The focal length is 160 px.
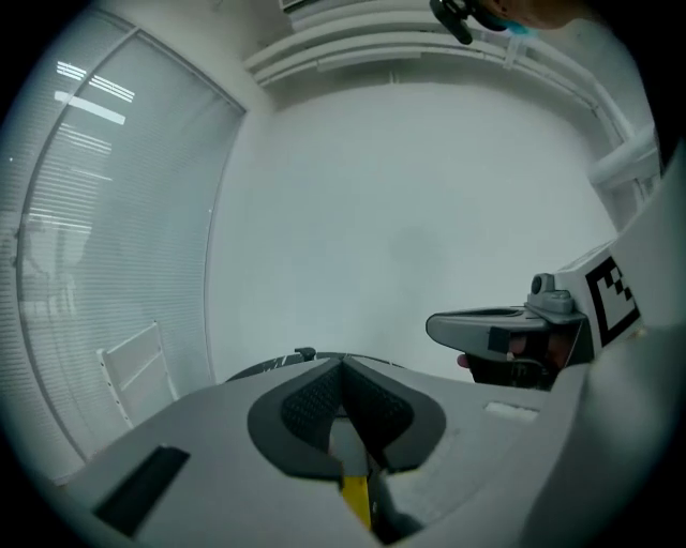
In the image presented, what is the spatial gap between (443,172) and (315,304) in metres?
1.061

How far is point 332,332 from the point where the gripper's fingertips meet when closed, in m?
0.808

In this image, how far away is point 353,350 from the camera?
0.834 metres

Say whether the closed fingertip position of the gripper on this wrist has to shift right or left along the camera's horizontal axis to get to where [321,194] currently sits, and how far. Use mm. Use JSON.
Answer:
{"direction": "left", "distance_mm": 146}

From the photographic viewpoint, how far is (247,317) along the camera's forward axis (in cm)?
102.7

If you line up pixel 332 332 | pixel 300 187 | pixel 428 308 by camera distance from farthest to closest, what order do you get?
pixel 300 187, pixel 332 332, pixel 428 308

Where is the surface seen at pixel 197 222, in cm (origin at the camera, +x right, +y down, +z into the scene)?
(-92.1, -33.4, 79.4)

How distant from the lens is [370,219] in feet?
2.817

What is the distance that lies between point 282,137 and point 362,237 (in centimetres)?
115.9

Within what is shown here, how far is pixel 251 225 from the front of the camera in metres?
1.088

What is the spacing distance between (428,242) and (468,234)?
0.762 ft

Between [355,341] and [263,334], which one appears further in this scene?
[263,334]

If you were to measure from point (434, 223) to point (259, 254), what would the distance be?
3.630 feet

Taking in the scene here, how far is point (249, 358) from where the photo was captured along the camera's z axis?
3.246 feet

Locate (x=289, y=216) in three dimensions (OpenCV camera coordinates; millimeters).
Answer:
(-349, -381, 999)

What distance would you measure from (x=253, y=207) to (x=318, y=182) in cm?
55.3

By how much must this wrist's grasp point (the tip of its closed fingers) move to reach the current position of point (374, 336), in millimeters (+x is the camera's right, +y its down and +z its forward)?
(158, 275, 702)

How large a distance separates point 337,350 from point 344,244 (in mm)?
596

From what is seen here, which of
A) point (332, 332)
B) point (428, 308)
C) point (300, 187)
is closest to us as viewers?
point (428, 308)

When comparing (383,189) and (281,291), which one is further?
(281,291)

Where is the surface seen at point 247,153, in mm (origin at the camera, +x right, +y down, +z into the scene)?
(-777, -982, 1012)

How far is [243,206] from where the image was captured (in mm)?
1112

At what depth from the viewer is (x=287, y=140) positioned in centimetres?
105.7

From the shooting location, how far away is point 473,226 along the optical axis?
70.5cm

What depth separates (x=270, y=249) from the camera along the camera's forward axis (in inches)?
40.40

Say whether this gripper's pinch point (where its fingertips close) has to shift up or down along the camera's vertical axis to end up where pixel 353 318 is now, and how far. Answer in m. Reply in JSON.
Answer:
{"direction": "down", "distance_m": 0.184}

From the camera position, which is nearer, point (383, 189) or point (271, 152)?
point (383, 189)
